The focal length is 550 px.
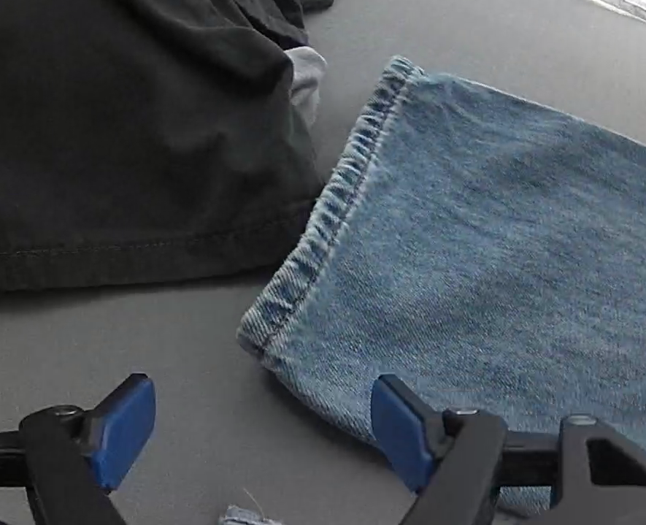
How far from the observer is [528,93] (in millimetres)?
325

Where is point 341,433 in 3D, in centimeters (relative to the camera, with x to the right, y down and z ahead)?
(0.8, 6.3, 19.5)

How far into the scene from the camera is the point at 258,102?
23.4 cm

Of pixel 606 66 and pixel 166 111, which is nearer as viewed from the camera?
pixel 166 111

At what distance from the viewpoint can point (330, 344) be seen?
0.663 feet

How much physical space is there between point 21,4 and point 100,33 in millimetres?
48

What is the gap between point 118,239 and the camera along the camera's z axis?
8.91 inches

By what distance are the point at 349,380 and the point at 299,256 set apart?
4.9cm

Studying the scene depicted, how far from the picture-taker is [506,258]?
0.244 m

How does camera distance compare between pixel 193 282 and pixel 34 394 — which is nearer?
pixel 34 394

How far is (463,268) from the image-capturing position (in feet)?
0.785

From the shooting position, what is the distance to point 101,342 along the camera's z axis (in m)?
0.213

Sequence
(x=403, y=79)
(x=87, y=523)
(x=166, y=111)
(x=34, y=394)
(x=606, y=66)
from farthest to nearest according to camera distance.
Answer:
(x=606, y=66) → (x=403, y=79) → (x=166, y=111) → (x=34, y=394) → (x=87, y=523)

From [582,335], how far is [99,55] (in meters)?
0.250

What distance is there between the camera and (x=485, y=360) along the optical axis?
213mm

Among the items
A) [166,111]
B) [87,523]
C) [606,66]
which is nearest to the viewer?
[87,523]

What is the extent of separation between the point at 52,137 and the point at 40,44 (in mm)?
47

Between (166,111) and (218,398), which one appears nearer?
(218,398)

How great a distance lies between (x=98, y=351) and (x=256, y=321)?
0.250 feet

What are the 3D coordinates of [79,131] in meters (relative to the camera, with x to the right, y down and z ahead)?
(-0.108, -0.059, 0.221)

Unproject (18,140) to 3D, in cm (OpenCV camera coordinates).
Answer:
(-13.7, -5.6, 21.5)

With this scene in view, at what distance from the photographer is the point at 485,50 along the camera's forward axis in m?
0.355

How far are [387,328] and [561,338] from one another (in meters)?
0.079
